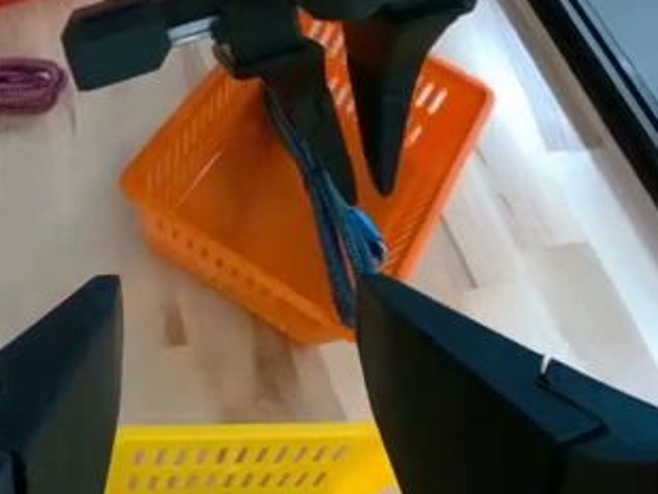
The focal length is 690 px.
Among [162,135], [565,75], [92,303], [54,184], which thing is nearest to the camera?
[92,303]

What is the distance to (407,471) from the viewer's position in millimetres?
103

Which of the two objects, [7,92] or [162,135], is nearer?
[162,135]

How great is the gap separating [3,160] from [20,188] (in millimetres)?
17

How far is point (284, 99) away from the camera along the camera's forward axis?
0.254m

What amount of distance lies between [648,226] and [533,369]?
1.182 ft

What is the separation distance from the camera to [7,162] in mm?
304

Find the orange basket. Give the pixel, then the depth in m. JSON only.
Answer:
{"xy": [237, 209], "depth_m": 0.332}

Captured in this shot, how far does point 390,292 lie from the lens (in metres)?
0.107

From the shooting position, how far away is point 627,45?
6.309ft

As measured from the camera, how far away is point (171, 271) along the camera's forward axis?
308 millimetres

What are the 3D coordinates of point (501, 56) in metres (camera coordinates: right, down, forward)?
(0.102, -0.116, 0.440)

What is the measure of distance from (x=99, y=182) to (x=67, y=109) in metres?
0.045

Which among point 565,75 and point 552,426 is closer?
point 552,426

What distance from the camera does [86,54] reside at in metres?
0.215

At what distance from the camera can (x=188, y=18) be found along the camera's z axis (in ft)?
0.749

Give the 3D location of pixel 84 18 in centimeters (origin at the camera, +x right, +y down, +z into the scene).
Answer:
(-8.1, -7.6, 21.7)

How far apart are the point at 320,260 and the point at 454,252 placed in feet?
0.235
